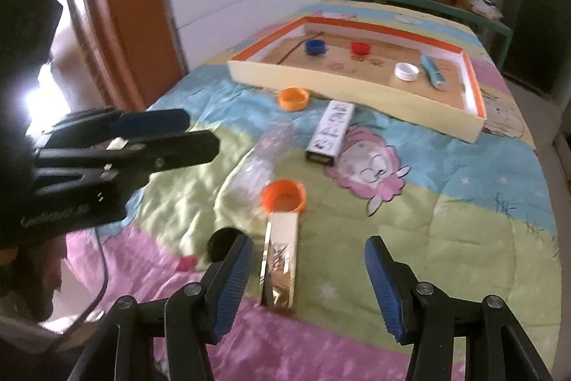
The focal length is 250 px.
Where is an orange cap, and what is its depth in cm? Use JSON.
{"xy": [284, 197], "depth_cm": 17.5}
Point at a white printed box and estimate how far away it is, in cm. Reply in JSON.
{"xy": [331, 133], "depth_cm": 20.7}
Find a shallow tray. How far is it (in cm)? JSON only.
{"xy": [355, 89], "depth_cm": 23.2}
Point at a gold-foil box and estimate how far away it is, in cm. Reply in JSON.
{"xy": [280, 262], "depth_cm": 13.1}
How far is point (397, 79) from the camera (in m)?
0.28
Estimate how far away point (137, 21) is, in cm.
21.0
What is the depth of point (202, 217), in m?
0.17
